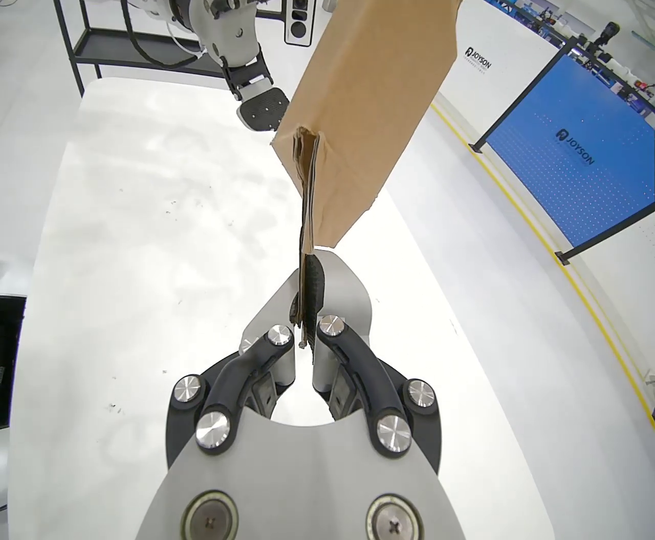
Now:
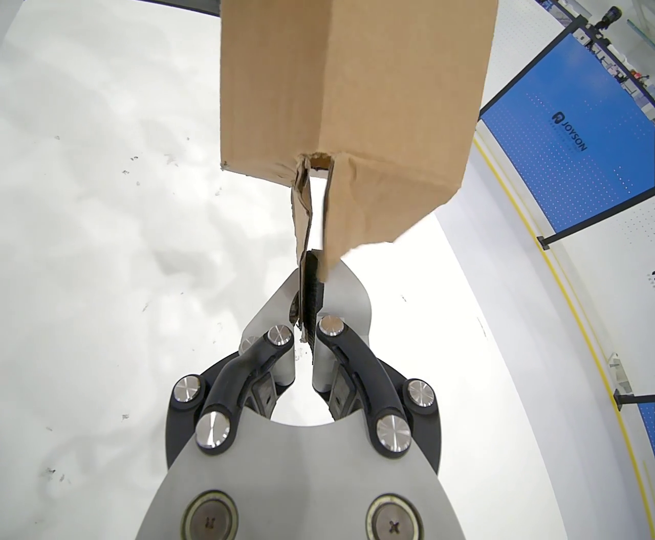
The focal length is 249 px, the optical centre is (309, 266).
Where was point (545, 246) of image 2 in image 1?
[565, 262]
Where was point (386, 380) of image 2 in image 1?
on the gripper
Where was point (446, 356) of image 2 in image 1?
[418, 347]
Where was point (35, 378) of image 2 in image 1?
[109, 344]
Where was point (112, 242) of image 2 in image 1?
[162, 258]
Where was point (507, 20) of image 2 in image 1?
[503, 49]
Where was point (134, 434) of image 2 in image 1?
[172, 383]
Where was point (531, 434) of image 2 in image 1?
[505, 422]
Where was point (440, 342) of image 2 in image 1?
[412, 336]
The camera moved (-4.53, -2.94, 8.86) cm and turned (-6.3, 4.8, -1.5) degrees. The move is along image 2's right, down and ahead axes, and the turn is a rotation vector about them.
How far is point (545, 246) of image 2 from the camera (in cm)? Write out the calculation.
Same point in image 1: (565, 262)
Lens distortion: too large to triangulate
Depth ≈ 203.7 cm
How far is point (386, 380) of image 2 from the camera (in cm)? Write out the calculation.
Same point in image 1: it moves with the camera, so can't triangulate
Depth ≈ 6.7 cm
